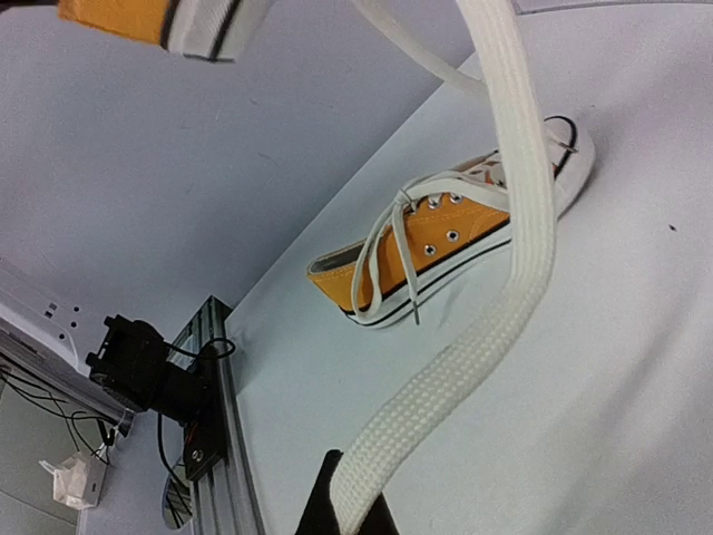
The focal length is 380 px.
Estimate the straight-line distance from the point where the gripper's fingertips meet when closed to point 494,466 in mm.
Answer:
137

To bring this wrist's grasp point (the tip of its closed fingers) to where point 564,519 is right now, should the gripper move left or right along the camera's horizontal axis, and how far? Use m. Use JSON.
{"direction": "right", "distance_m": 0.105}

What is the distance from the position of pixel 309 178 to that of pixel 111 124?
0.995 feet

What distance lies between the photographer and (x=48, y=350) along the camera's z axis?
0.51m

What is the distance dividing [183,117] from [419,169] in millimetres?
326

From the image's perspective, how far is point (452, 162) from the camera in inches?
15.55

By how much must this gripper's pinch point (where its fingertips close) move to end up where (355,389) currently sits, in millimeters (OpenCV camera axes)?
(4, 47, 208)

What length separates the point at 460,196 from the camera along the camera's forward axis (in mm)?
257

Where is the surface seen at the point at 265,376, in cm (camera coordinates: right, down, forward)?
(-9.1, 11.9, 40.5)

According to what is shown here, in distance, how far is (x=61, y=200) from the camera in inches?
17.75

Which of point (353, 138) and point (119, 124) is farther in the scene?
point (353, 138)

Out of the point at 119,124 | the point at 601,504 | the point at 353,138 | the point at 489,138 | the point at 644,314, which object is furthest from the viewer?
the point at 353,138

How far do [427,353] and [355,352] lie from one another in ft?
0.25

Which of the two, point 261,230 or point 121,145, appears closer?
point 121,145

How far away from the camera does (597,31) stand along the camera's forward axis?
0.34 m

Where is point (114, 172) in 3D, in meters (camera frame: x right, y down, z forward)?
(-0.333, -0.136, 0.465)

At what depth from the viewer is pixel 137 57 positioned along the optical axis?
413 mm

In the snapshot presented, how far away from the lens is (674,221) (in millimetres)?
181

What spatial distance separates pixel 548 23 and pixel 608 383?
20.42 inches

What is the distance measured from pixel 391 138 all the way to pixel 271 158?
0.586 ft

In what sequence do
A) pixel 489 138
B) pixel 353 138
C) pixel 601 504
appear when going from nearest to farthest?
pixel 601 504
pixel 489 138
pixel 353 138

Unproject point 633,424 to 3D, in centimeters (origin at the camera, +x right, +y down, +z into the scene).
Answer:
(14.3, 7.8, 14.5)

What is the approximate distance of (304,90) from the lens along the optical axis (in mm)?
506

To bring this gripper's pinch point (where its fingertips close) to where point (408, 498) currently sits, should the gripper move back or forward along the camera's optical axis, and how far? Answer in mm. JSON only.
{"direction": "back", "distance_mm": 25}

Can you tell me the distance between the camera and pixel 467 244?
269 mm

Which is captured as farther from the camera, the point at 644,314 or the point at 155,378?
the point at 155,378

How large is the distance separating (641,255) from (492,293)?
10.9 cm
